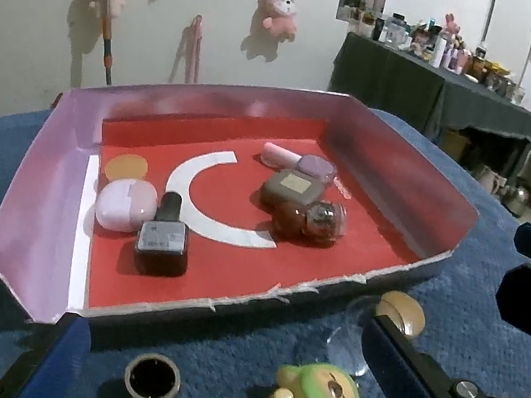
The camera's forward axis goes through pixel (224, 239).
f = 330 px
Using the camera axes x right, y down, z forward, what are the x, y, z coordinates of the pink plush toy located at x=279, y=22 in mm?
(247, -879, 1243)

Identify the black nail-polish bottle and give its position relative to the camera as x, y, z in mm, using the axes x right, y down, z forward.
(-39, 9, 213)

